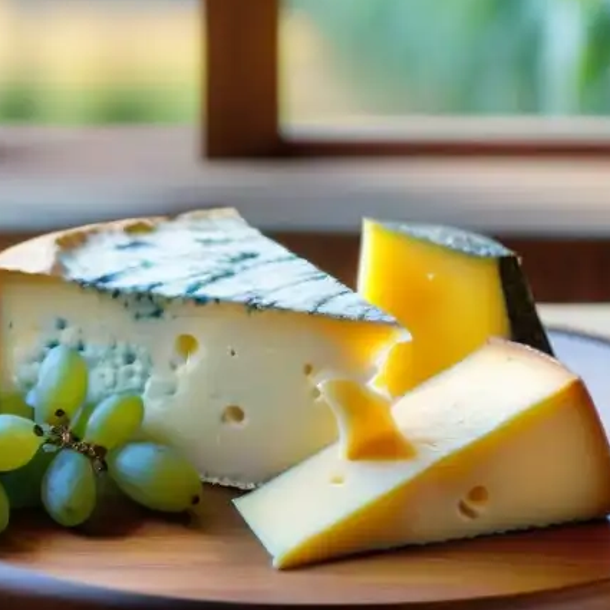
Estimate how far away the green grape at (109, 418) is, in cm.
82.7
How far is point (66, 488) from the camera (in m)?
0.779
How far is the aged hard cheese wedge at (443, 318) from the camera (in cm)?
94.1
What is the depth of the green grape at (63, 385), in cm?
83.8
